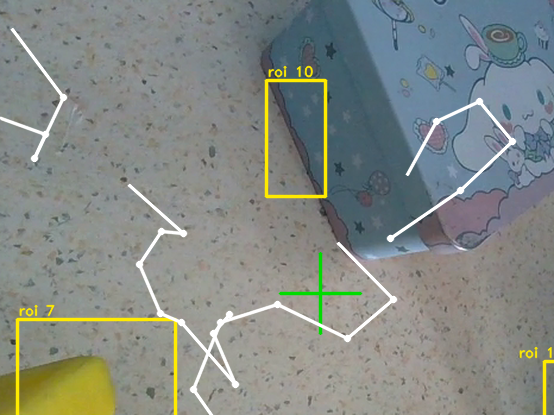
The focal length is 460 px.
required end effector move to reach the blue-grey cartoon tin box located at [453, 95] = 2 inches right, 1 inch up, 5 inches forward
